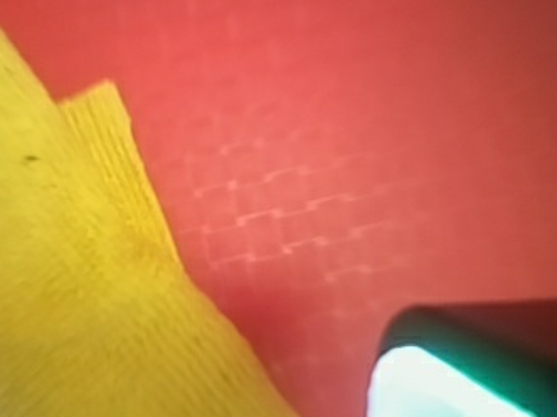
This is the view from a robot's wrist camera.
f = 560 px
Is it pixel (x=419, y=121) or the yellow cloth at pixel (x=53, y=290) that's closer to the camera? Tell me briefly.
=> The yellow cloth at pixel (x=53, y=290), I think.
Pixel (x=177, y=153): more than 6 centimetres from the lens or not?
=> yes
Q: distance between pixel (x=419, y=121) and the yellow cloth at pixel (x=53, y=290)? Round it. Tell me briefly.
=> Looks like 9 centimetres.
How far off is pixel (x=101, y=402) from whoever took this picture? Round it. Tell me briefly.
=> Roughly 10 centimetres.
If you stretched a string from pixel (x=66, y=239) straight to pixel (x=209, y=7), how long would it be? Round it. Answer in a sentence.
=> The distance is about 7 centimetres.
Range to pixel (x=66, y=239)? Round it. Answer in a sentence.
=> The camera is 10 centimetres from pixel (x=66, y=239).
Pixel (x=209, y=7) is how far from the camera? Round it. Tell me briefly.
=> 13 centimetres or so.
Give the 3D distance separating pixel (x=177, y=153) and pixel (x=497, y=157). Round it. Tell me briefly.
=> Close to 8 centimetres.
